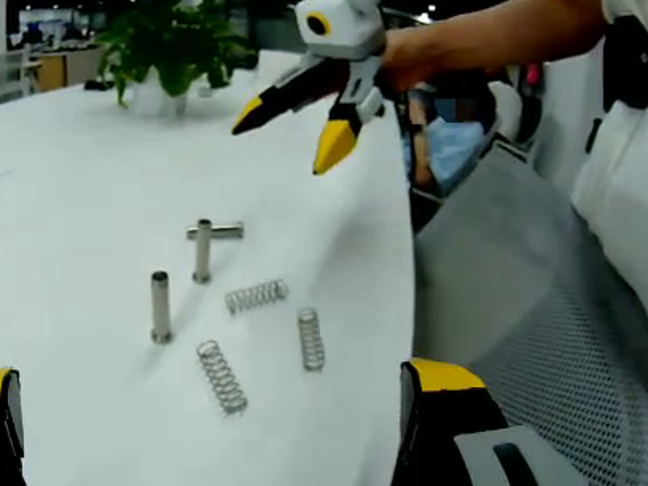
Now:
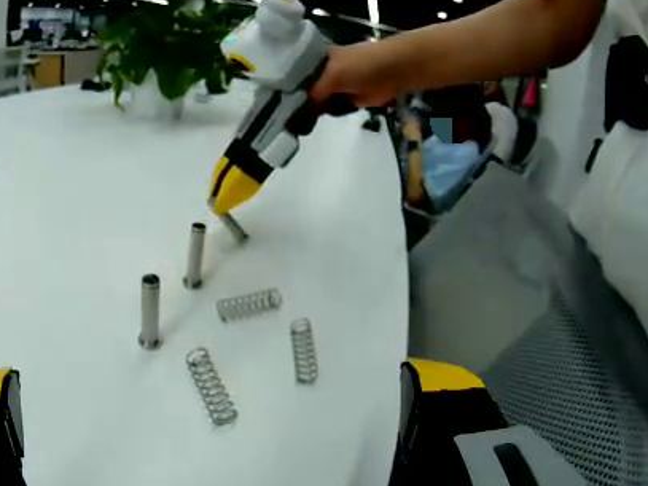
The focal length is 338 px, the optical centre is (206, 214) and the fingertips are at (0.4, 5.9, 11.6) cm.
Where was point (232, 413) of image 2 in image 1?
[242, 402]
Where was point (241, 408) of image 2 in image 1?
[250, 397]
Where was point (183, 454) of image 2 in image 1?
[192, 448]
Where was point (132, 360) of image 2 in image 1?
[143, 355]
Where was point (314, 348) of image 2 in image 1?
[321, 336]
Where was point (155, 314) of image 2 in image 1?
[165, 310]
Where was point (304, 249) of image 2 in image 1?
[309, 240]
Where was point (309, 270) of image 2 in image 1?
[315, 260]
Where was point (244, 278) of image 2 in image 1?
[251, 270]
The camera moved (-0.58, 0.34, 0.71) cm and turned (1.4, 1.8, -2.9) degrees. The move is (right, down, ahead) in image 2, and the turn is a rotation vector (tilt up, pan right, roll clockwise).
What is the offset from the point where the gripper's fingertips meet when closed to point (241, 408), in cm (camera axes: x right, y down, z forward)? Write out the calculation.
In image 1: (250, 397)
Lens distortion: large, but it has little effect on this depth
With the camera's turn undone = (250, 397) rotated by (-1.4, -1.8, 2.9) degrees = (230, 409)
Shift in x = 230 - 241 = -11 px
Pixels from centre = 230 - 206 = 24 px
Depth = (focal length * move right - pixels from centre * move ahead) / shift = (338 * (-0.58) - 24 * 0.71) / (-11) = (-196.04 - 17.04) / (-11) = -213.08 / (-11) = 19.4 cm
Right of the camera ≈ 2.3 cm
Down from the camera ≈ 12.7 cm
Offset = (right, down, depth) - fingertips = (2.3, 12.7, 19.4) - (0.4, 5.9, 11.6) = (1.9, 6.8, 7.8) cm
Between the fingers? no
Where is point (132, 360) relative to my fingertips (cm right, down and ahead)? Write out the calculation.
In image 1: (143, 355)
Lens distortion: too large to triangulate
Depth ≈ 21.2 cm
Right of the camera ≈ -5.0 cm
Down from the camera ≈ 10.0 cm
Offset = (right, down, depth) - fingertips = (-5.0, 10.0, 21.2) - (0.4, 5.9, 11.6) = (-5.4, 4.1, 9.6) cm
Between the fingers? no
